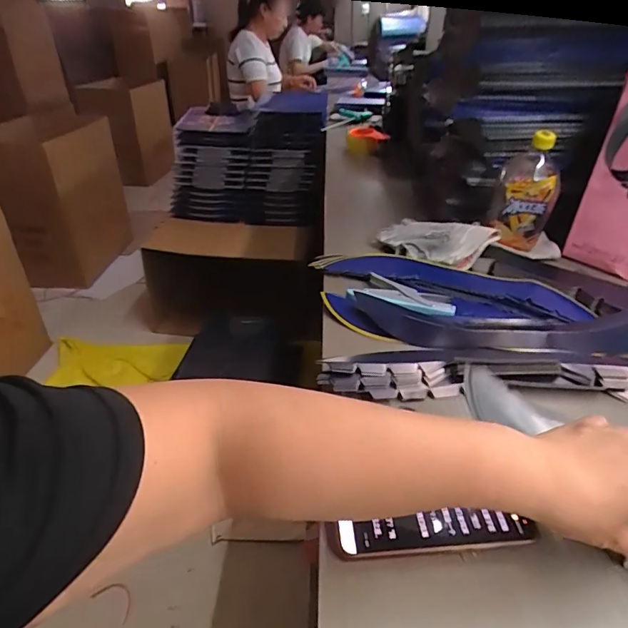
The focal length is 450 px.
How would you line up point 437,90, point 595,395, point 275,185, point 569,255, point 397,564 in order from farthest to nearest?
point 275,185 → point 437,90 → point 569,255 → point 595,395 → point 397,564

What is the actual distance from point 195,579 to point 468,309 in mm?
930

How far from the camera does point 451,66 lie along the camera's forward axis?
3.301ft

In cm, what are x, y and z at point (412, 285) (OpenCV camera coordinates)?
(15.5, -4.4, 70.7)

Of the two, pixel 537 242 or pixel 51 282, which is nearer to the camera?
pixel 537 242

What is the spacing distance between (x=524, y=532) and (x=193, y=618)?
931 mm

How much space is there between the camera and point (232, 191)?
76.43 inches

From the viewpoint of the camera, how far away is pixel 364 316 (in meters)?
0.635

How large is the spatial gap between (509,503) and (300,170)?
1.798 meters

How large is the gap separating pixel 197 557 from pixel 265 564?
174mm

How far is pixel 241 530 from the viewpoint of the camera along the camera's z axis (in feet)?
3.782

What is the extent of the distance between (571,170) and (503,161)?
0.368 ft

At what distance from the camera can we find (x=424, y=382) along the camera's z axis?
1.688 ft

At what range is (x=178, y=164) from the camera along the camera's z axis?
1983 mm

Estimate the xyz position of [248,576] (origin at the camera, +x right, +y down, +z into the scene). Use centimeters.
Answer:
(-15.7, 63.1, 108.3)

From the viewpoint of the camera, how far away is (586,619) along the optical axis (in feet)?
1.066

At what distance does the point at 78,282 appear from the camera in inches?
87.47

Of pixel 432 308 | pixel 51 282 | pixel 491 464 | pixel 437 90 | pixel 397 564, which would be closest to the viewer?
pixel 491 464

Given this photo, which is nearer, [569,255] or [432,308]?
[432,308]

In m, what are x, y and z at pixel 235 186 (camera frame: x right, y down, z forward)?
(-0.341, -0.551, 1.954)

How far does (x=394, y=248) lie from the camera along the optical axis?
0.828 metres

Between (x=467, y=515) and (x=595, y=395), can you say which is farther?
(x=595, y=395)

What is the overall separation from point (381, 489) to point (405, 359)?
0.811ft
